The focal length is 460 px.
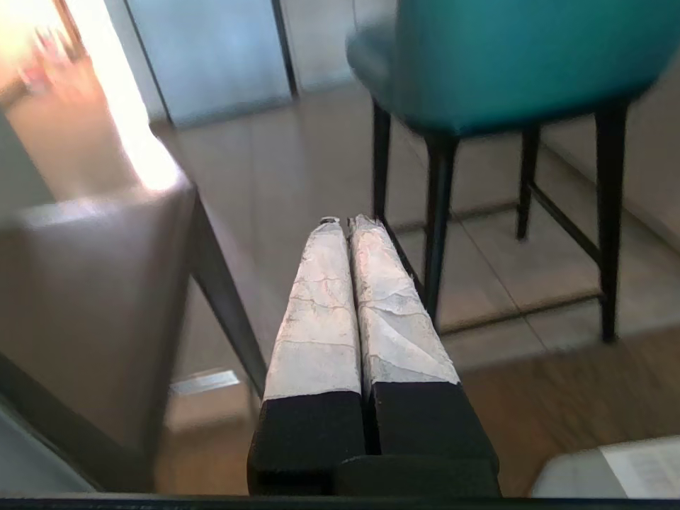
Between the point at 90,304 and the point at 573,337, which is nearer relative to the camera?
the point at 90,304

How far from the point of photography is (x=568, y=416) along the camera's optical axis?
904mm

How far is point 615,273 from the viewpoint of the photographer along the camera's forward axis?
92.1 centimetres

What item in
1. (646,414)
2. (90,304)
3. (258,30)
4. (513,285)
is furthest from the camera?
(258,30)

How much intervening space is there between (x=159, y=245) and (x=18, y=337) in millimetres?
152

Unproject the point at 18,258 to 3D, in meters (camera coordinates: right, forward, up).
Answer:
(-0.354, 0.478, -0.004)

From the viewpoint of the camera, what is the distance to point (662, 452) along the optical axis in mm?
827

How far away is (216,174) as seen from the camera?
6.168ft

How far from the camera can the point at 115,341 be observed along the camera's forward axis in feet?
1.199

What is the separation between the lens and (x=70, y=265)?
1.496 feet

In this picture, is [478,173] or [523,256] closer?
[523,256]

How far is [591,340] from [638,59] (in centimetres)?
61.8

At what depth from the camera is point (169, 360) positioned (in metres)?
0.375

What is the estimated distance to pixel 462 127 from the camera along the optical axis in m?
0.648

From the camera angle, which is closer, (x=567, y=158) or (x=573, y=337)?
(x=573, y=337)

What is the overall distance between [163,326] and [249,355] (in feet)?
1.285

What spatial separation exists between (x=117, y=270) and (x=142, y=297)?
6.0 cm

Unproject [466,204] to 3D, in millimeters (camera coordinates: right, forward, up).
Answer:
(393, 1489, 159)

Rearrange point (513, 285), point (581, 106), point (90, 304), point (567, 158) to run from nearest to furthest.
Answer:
point (90, 304) → point (581, 106) → point (513, 285) → point (567, 158)

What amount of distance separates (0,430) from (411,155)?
5.607ft

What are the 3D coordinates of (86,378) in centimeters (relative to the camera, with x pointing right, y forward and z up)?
(-19.5, 33.7, -9.5)

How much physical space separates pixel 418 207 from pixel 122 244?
1166mm

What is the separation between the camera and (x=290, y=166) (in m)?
1.836
